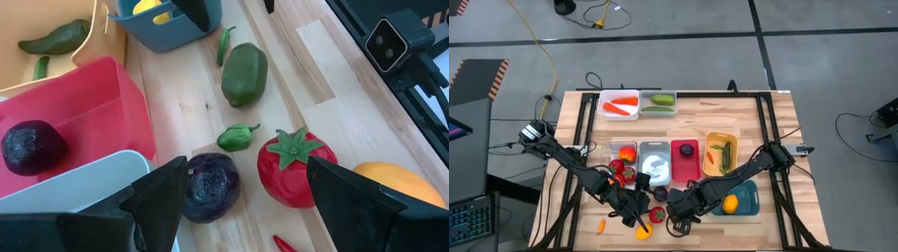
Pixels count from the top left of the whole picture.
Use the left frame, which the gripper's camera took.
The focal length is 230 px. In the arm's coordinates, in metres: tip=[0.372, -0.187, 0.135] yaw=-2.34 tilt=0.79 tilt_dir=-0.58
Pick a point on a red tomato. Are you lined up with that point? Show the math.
Red tomato: at (291, 168)
Spot straight below the gripper: (261, 201)
Gap right in the image ≈ 0.026 m
Gap up in the image ≈ 0.017 m
Image right, in the arm's axes = (cos(yaw), sin(yaw)) = (cos(-2.34), sin(-2.34)) = (-0.696, -0.718)
Image up, in the arm's axes = (-sin(yaw), cos(yaw)) = (0.718, -0.696)
Move = gap right × image right + gap up × image up = 0.026 × (-0.696, -0.718) + 0.017 × (0.718, -0.696) = (-0.006, -0.030) m
Goal = tip + move = (0.372, -0.187) + (-0.006, -0.030) = (0.366, -0.217) m
Length of the move = √((-0.006)² + (-0.030)²) = 0.031 m
Lined up (within 0.02 m)? 0.031 ≥ 0.02, so no
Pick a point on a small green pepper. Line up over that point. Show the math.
Small green pepper: at (238, 136)
Spot straight below the gripper: (261, 201)
Gap right in the image ≈ -0.020 m
Gap up in the image ≈ 0.064 m
Image right, in the arm's axes = (cos(yaw), sin(yaw)) = (cos(-2.34), sin(-2.34)) = (-0.696, -0.718)
Image up, in the arm's axes = (-sin(yaw), cos(yaw)) = (0.718, -0.696)
Move = gap right × image right + gap up × image up = -0.020 × (-0.696, -0.718) + 0.064 × (0.718, -0.696) = (0.060, -0.030) m
Goal = tip + move = (0.372, -0.187) + (0.060, -0.030) = (0.432, -0.217) m
Length of the move = √(0.060² + (-0.030)²) = 0.067 m
Already lined up (within 0.02 m)? 0.067 ≥ 0.02, so no
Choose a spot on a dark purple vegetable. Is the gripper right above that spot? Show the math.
Dark purple vegetable: at (211, 185)
Spot straight below the gripper: (261, 201)
Gap right in the image ≈ -0.039 m
Gap up in the image ≈ 0.008 m
Image right, in the arm's axes = (cos(yaw), sin(yaw)) = (cos(-2.34), sin(-2.34)) = (-0.696, -0.718)
Image up, in the arm's axes = (-sin(yaw), cos(yaw)) = (0.718, -0.696)
Move = gap right × image right + gap up × image up = -0.039 × (-0.696, -0.718) + 0.008 × (0.718, -0.696) = (0.033, 0.022) m
Goal = tip + move = (0.372, -0.187) + (0.033, 0.022) = (0.405, -0.165) m
Length of the move = √(0.033² + 0.022²) = 0.040 m
Lined up (within 0.02 m)? 0.040 ≥ 0.02, so no
